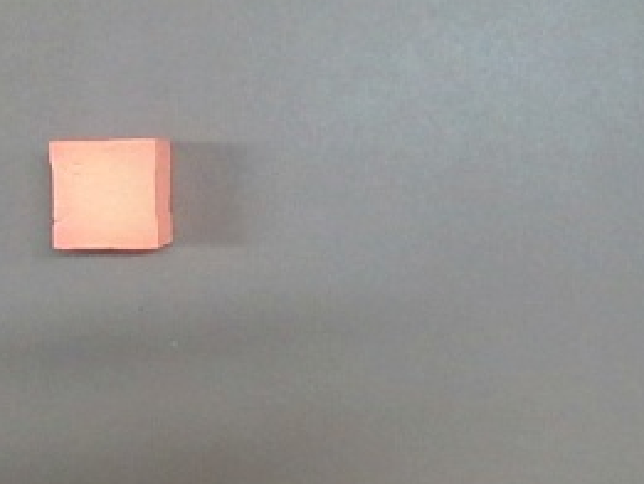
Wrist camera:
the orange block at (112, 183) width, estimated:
6.5 cm
